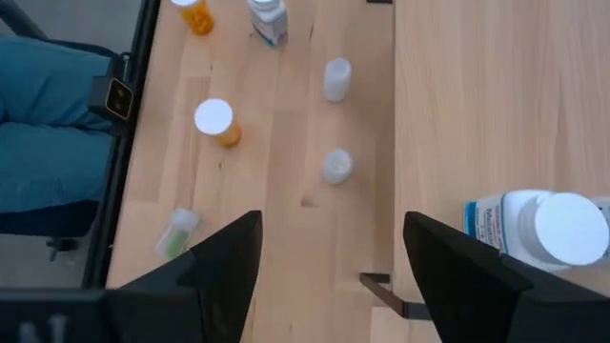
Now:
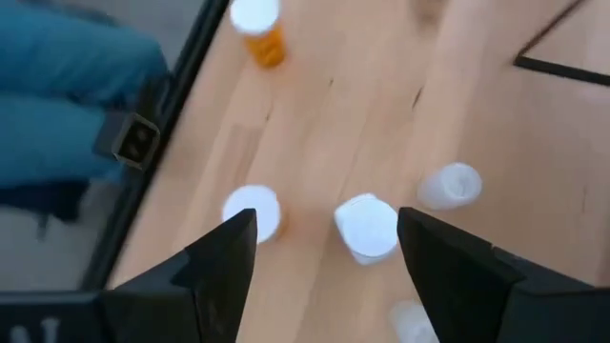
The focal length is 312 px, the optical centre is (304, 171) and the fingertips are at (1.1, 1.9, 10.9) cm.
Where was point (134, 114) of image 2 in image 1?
[112, 78]
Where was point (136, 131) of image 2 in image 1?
[116, 89]
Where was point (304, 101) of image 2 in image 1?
[235, 52]
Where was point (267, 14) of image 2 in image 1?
out of view
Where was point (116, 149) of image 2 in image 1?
[105, 102]
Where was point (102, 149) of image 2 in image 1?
[95, 104]
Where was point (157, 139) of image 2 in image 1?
[132, 98]
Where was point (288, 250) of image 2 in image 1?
[244, 158]
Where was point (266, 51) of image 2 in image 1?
[199, 22]
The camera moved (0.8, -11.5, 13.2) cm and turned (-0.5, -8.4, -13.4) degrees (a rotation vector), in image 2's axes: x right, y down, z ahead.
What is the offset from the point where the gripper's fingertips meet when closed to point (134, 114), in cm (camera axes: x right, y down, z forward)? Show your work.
In image 1: (112, 78)
Lens distortion: small
Corrected for the turn = (112, 78) rotated by (0.5, 8.4, 13.4) degrees = (194, 47)
Parallax in y = 47 - 114 = -67 px
Pixels from centre = 47 - 171 = -124 px
Depth = (focal length × move down - pixels from centre × move ahead) / parallax = (312 × (-11.5) - (-124) × 13.2) / (-67) = (-3588 - (-1636.8)) / (-67) = -1951.2 / (-67) = 29.1 cm
Right of the camera = (x - centre x) × depth / focal length = (134 - 304) × 29.1 / 312 = -15.9 cm
Down from the camera = (y - centre y) × depth / focal length = (114 - 171) × 29.1 / 312 = -5.3 cm
From the fingertips = (right, down, depth) - fingertips = (-15.9, -5.3, 29.1) - (1.1, 1.9, 10.9) = (-17.0, -7.2, 18.2) cm
Between the fingers? no
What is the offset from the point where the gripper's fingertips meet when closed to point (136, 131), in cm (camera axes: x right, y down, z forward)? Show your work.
In image 1: (116, 89)
Lens distortion: small
Corrected for the turn = (116, 89) rotated by (0.5, 8.4, 13.4) degrees = (195, 58)
Parallax in y = 58 - 131 = -73 px
Pixels from centre = 58 - 171 = -113 px
Depth = (focal length × move down - pixels from centre × move ahead) / parallax = (312 × (-11.5) - (-113) × 13.2) / (-73) = (-3588 - (-1491.6)) / (-73) = -2096.4 / (-73) = 28.7 cm
Right of the camera = (x - centre x) × depth / focal length = (136 - 304) × 28.7 / 312 = -15.5 cm
Down from the camera = (y - centre y) × depth / focal length = (131 - 171) × 28.7 / 312 = -3.7 cm
From the fingertips = (right, down, depth) - fingertips = (-15.5, -3.7, 28.7) - (1.1, 1.9, 10.9) = (-16.6, -5.6, 17.8) cm
Between the fingers? no
